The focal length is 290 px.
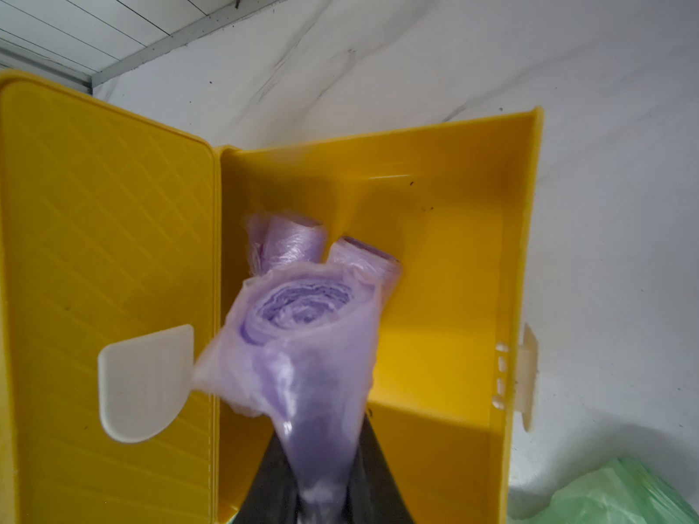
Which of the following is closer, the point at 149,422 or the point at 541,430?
the point at 149,422

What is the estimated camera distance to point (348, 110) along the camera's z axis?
0.27 meters

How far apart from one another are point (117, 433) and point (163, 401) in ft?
0.06

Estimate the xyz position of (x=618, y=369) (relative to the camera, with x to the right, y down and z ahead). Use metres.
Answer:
(0.168, 0.063, 0.201)

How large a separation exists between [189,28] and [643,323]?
1.729ft

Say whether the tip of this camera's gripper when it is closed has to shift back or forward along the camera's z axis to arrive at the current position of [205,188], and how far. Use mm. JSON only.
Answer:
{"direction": "forward", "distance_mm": 34}

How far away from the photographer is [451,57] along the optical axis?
233 mm

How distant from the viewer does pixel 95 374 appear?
0.307 feet

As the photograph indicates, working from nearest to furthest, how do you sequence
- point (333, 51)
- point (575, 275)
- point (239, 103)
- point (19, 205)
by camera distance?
point (19, 205)
point (575, 275)
point (333, 51)
point (239, 103)

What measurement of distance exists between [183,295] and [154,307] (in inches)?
0.50

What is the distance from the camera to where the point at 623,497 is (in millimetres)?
179

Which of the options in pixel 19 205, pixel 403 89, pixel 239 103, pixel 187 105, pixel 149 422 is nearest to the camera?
pixel 19 205

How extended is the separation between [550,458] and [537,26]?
0.907ft

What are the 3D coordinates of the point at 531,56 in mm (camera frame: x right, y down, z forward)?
(123, -131, 212)

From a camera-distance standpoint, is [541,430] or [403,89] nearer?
[541,430]

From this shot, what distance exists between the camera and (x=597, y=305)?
0.20 meters

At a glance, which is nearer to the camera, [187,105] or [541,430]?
[541,430]

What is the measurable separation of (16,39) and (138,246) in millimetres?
586

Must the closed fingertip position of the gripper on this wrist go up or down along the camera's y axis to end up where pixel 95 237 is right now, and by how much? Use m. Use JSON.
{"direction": "up", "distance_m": 0.058}

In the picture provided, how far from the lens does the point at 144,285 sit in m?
0.11

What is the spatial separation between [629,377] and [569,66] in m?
0.19

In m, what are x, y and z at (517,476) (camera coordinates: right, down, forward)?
(0.122, 0.146, 0.226)

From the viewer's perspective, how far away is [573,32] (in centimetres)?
20.3

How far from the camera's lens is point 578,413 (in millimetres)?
211

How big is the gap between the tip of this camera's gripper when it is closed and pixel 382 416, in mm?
127

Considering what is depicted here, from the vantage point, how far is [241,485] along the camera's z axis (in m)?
0.17

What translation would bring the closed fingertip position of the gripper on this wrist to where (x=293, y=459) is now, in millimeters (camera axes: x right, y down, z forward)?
(-5, -9, -30)
